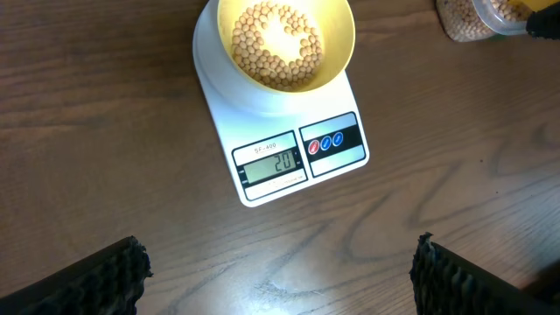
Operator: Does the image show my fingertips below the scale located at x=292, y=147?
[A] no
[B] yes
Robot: B
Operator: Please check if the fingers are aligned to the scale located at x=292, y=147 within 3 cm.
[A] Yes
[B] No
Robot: B
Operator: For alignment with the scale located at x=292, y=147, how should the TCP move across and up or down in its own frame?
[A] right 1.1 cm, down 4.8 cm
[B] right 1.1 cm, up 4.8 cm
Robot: A
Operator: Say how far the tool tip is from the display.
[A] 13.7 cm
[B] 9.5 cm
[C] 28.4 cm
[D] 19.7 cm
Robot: D
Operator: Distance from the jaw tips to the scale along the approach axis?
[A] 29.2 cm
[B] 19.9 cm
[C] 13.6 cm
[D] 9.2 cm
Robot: B
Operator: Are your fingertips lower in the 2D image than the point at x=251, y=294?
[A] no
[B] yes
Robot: A
